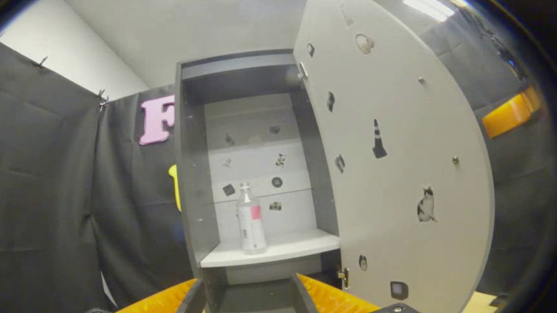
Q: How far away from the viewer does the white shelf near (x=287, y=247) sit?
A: roughly 49.2 centimeters
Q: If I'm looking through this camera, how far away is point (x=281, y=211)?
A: roughly 72.4 centimeters
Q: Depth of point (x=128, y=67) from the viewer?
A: roughly 209.0 centimeters
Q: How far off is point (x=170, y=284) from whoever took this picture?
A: roughly 73.5 centimeters
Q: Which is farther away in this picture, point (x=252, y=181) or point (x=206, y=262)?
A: point (x=252, y=181)
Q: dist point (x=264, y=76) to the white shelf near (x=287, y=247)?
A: roughly 61.6 centimeters
